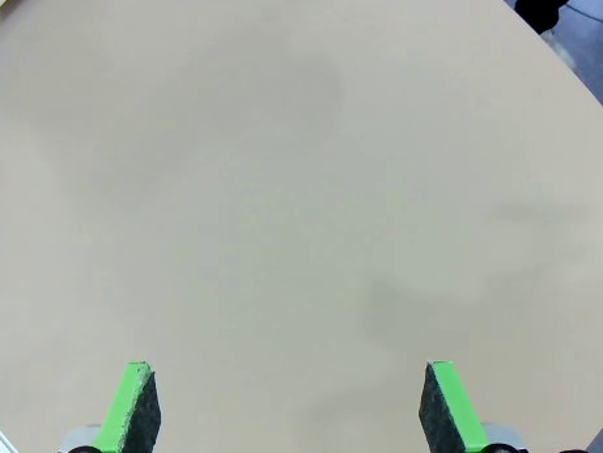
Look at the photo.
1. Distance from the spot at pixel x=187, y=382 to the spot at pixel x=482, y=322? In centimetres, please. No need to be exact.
24 cm
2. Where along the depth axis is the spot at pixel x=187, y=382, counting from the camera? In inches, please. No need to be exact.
14 in
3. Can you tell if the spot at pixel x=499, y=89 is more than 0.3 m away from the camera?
yes
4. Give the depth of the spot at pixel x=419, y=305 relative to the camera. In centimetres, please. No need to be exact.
36 cm
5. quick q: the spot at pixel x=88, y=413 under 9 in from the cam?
no
